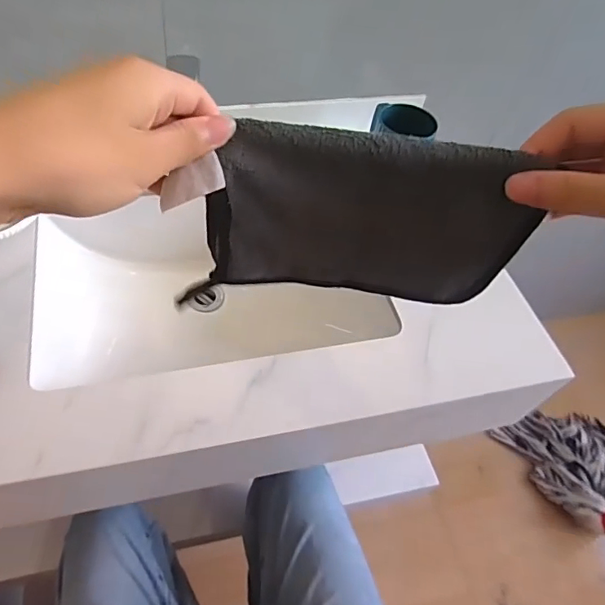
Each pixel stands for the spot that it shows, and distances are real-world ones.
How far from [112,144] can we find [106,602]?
2.086 ft

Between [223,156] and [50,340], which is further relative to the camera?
[50,340]

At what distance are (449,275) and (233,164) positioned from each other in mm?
166

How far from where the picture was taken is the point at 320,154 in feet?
0.878

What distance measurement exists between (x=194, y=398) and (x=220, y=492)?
448mm

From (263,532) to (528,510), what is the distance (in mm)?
967

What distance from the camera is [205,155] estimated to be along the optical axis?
25.8cm

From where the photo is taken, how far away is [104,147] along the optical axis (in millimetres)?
198

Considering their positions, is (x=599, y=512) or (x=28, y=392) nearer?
(x=28, y=392)

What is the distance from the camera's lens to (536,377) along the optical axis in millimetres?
642

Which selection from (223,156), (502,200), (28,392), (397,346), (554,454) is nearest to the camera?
(223,156)

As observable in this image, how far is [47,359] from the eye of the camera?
1.788ft

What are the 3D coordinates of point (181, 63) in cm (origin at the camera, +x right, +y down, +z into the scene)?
(-16.3, -32.0, 64.1)

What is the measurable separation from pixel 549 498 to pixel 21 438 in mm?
1360

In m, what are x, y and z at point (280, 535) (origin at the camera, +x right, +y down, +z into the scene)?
(-0.034, 0.333, 0.711)

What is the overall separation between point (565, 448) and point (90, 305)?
1.360 m

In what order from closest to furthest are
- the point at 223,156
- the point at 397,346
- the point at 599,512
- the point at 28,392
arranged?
the point at 223,156
the point at 28,392
the point at 397,346
the point at 599,512

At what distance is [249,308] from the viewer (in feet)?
2.687

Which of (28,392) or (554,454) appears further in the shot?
(554,454)

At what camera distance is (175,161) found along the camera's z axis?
23.5 centimetres

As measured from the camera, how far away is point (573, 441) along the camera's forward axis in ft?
4.778

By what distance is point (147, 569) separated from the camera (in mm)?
677

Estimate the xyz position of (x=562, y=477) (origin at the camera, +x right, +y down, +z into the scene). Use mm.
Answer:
(698, 473, 1411)
